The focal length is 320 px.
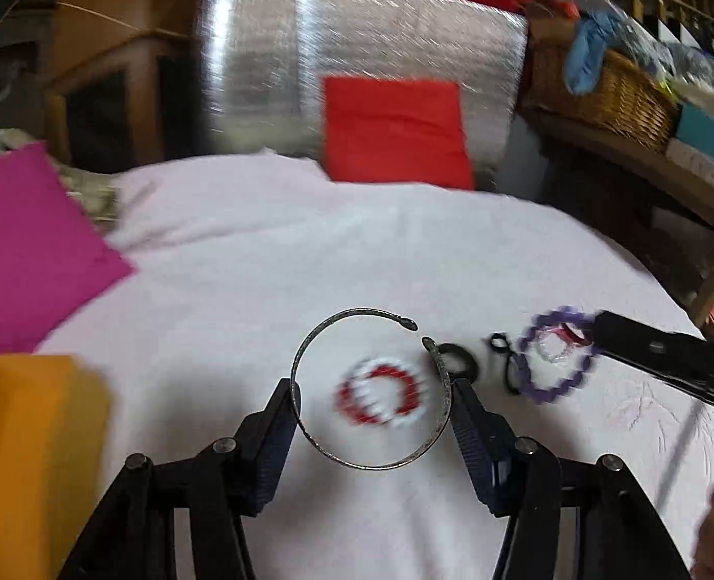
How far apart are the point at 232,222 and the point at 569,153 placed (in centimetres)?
109.4

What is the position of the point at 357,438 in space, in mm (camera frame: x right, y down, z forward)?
(0, 108, 211)

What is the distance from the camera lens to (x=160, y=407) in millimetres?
211

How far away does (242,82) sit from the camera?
2.439 ft

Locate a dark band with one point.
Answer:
[460, 354]

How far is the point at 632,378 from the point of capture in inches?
9.48

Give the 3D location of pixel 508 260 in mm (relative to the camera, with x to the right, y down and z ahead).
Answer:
(218, -44, 414)

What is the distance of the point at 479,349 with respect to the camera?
27.7cm

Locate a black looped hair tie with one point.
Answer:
[509,369]

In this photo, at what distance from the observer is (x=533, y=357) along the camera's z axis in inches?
10.52

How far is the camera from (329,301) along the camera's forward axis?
12.90 inches

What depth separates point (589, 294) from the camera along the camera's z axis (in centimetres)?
36.4

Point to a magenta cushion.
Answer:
[19,251]

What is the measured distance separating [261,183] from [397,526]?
538 mm

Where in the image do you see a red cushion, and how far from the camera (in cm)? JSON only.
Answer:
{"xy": [395, 131], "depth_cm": 74.0}

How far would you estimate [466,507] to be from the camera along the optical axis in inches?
6.39

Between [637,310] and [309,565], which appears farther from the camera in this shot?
[637,310]

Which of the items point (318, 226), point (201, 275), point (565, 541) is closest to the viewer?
point (565, 541)

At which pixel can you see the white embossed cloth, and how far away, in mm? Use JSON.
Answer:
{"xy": [321, 251], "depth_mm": 412}

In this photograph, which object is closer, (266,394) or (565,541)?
(565,541)

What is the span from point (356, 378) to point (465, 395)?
16.3 cm

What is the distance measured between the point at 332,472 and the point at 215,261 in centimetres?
31.7

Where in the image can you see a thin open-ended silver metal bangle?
[372, 389]
